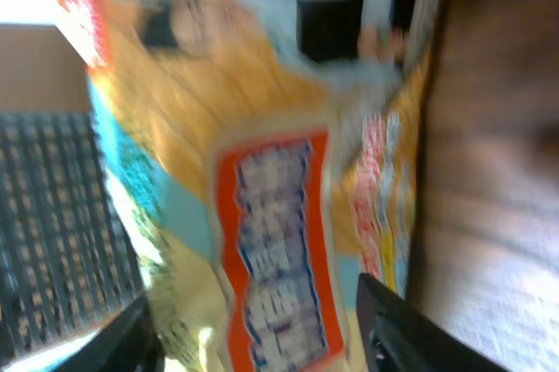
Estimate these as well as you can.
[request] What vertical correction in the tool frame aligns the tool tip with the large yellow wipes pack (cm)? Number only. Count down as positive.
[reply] -1.2
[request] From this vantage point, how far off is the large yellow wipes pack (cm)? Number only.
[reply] 9.1
